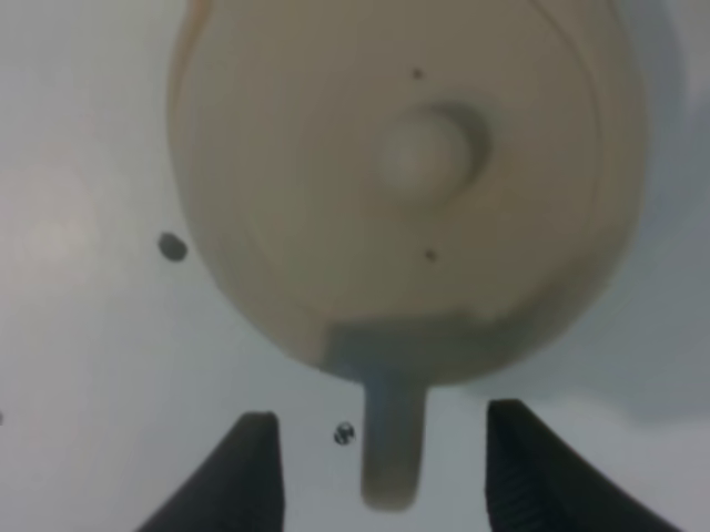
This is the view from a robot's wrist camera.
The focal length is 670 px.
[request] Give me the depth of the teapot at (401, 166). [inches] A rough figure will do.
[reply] approximately 7 in
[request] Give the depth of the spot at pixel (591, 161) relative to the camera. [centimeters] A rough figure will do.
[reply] approximately 17 cm
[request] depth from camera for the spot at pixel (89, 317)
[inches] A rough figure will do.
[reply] approximately 8 in
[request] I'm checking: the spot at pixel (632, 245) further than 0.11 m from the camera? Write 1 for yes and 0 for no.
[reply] 1
